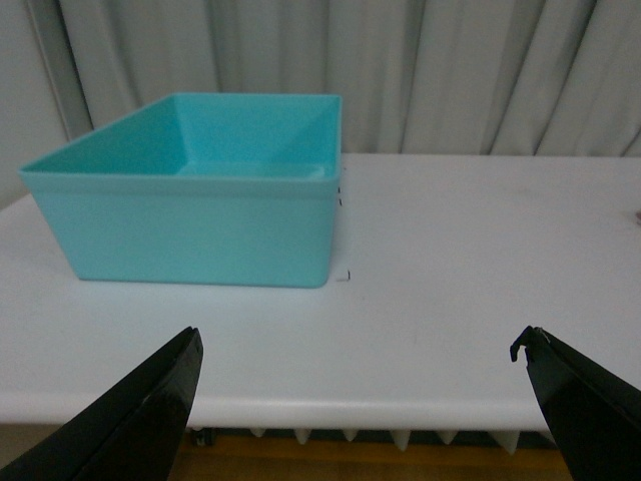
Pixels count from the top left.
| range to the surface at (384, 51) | 22.1 in |
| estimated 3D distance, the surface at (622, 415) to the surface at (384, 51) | 22.8 in |
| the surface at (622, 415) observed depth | 2.8 in |
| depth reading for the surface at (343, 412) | 10.4 in |
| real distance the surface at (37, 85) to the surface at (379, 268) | 20.2 in |
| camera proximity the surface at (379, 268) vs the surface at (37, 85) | The surface at (379, 268) |
